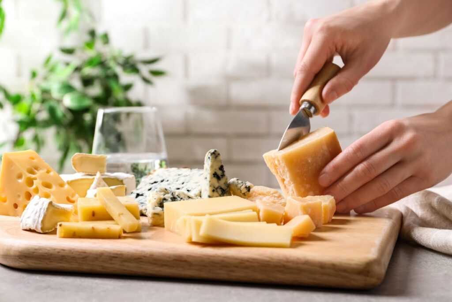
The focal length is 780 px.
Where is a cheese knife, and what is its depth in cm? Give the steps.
Pixel: (309, 106)
Edges: (279, 150), (333, 63)
Span in pixels = √((333 - 279)² + (150 - 63)²) = 102 px
Real span ≈ 10.5 cm
Depth = focal length × real span / span in pixels = 780 × 10.5 / 102 = 80.3 cm
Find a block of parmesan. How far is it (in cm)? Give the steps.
Pixel: (303, 162)
Edges: (280, 185), (335, 133)
Span in pixels = √((335 - 280)² + (185 - 133)²) = 76 px
Real span ≈ 7.5 cm
Depth = focal length × real span / span in pixels = 780 × 7.5 / 76 = 77.0 cm
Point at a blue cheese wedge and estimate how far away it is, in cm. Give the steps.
Pixel: (169, 184)
Edges: (132, 193), (201, 176)
Span in pixels = √((201 - 132)² + (193 - 176)²) = 71 px
Real span ≈ 7.8 cm
Depth = focal length × real span / span in pixels = 780 × 7.8 / 71 = 85.7 cm
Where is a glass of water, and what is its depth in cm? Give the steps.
Pixel: (130, 139)
Edges: (97, 112), (165, 166)
Span in pixels = √((165 - 97)² + (166 - 112)²) = 87 px
Real span ≈ 10.7 cm
Depth = focal length × real span / span in pixels = 780 × 10.7 / 87 = 95.9 cm
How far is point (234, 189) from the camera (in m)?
0.797
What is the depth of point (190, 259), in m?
0.637
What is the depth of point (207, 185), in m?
0.780
